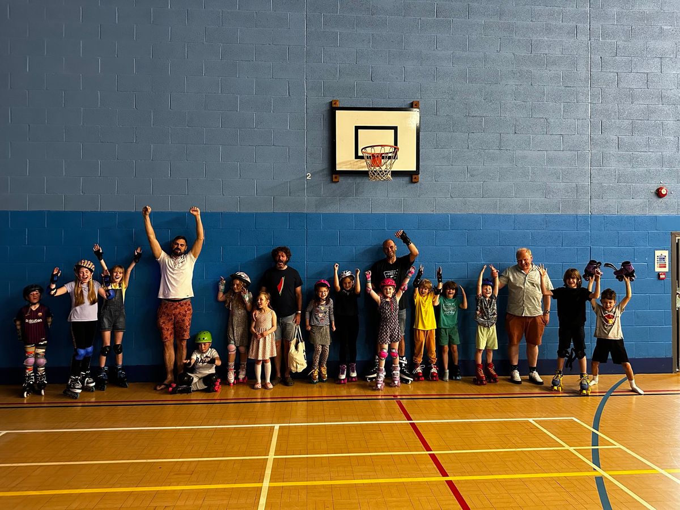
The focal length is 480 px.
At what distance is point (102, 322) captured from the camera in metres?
6.83

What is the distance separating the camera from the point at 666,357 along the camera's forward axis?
7.71 metres

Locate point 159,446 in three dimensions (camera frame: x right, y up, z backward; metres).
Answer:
(-1.79, -1.89, -4.75)

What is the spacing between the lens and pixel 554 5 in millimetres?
7680

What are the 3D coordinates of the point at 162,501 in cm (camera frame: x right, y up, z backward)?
(-138, -191, -372)

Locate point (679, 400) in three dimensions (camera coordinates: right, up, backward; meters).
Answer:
(4.42, -1.89, -6.24)

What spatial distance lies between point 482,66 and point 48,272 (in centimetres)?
734

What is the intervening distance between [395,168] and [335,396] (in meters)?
3.53

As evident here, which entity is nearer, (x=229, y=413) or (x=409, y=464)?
(x=409, y=464)

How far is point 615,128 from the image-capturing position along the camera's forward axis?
7.80 m

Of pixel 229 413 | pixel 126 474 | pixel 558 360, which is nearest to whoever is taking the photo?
pixel 126 474

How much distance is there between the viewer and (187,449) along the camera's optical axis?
4676mm

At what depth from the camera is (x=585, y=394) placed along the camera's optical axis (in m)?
6.47

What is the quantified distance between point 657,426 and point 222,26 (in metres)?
7.81

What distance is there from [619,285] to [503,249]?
6.61 feet

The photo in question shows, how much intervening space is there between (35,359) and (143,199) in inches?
105

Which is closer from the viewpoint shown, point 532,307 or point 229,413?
point 229,413

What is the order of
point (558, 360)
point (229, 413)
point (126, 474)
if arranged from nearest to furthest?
1. point (126, 474)
2. point (229, 413)
3. point (558, 360)

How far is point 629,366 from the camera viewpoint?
6.46 metres

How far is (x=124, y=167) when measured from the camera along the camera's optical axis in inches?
284

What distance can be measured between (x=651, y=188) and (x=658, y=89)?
64.1 inches

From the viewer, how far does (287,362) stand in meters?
7.00
